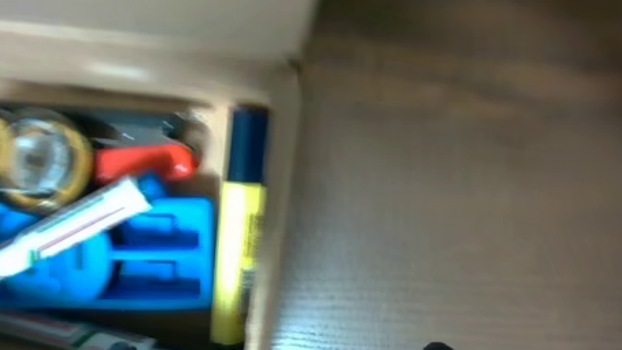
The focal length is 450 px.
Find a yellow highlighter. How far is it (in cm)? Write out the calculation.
Location: (241, 203)
Edge pixels: (224, 348), (254, 106)
Size in pixels = √((254 − 224)² + (348 − 106)²) = 244 px
True size ≈ 11.1 cm
Distance = focal length × true size / size in pixels = 450 × 11.1 / 244 = 20.5 cm
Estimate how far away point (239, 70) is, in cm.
14.0
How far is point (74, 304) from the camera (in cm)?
20.4
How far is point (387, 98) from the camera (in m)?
0.212
